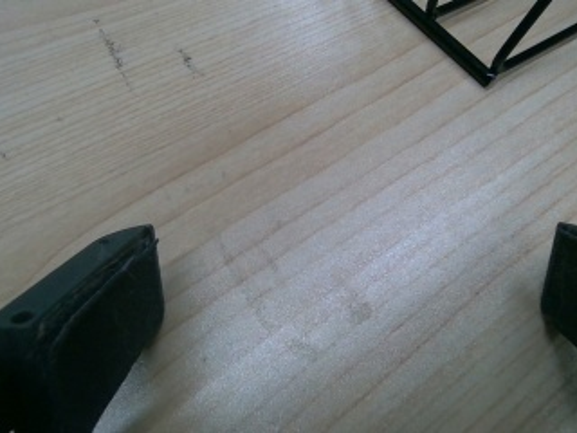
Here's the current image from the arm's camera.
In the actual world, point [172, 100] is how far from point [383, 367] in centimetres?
10.5 cm.

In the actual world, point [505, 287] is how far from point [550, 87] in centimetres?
7.5 cm.

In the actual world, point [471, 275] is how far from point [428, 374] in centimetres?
2.9 cm.

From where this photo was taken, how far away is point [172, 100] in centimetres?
13.3 cm.

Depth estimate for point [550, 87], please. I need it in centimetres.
12.6 cm.

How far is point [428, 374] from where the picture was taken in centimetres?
9.2 cm.

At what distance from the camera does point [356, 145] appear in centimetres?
12.1 cm.

